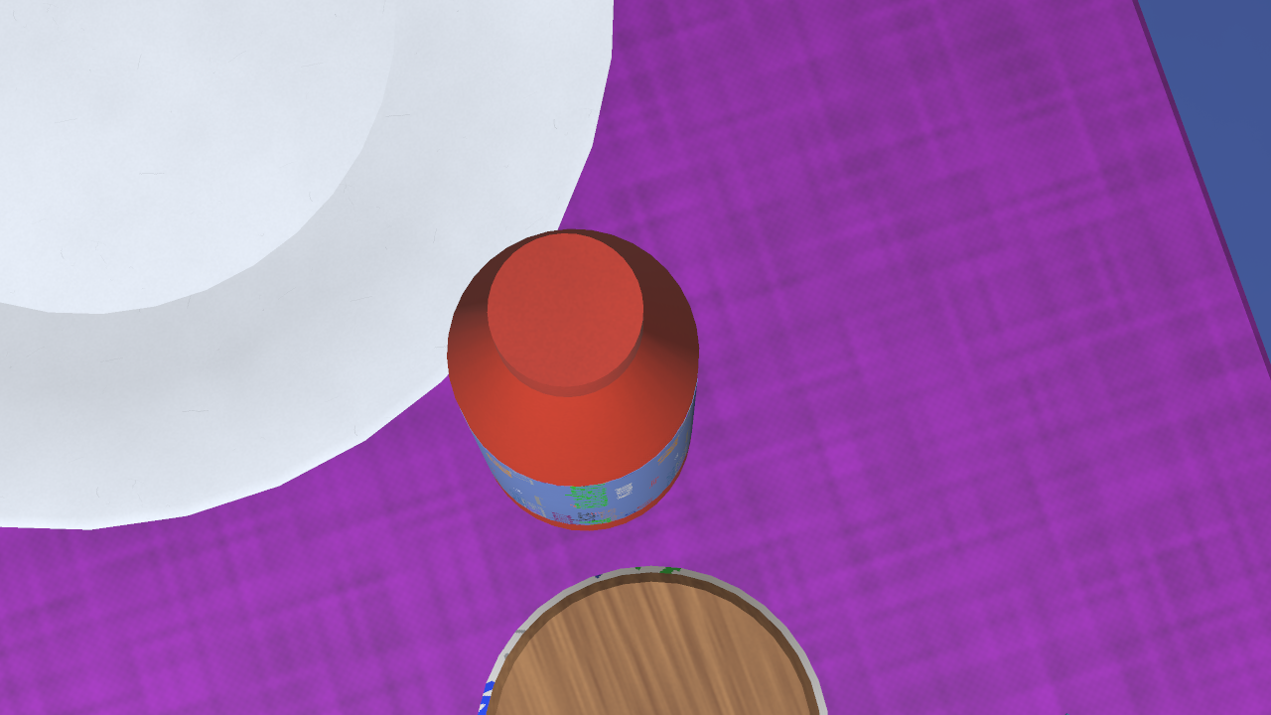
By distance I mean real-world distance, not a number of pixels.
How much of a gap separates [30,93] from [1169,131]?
0.960 ft

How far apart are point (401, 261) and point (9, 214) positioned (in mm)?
102

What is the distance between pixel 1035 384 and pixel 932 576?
0.182 feet

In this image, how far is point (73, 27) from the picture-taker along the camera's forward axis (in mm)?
663

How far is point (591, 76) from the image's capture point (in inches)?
25.23

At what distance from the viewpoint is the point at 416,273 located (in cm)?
64.1

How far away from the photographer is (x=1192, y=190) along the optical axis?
65.8cm

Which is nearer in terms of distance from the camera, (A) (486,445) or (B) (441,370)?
(A) (486,445)

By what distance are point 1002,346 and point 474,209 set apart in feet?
0.45

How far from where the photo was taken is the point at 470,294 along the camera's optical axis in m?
0.54

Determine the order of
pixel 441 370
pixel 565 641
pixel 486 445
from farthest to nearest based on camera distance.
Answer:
pixel 441 370 > pixel 486 445 > pixel 565 641

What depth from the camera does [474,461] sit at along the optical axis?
2.123 ft

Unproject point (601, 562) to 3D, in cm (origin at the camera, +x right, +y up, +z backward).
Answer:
(-0.9, -5.1, -64.3)

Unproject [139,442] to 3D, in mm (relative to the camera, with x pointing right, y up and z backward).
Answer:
(-122, -21, -632)

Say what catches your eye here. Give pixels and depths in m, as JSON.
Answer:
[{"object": "bottle", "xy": [577, 376], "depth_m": 0.491}]

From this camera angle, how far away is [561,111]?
0.64m

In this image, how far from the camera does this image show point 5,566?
0.64 m

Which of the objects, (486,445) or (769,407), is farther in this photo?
(769,407)
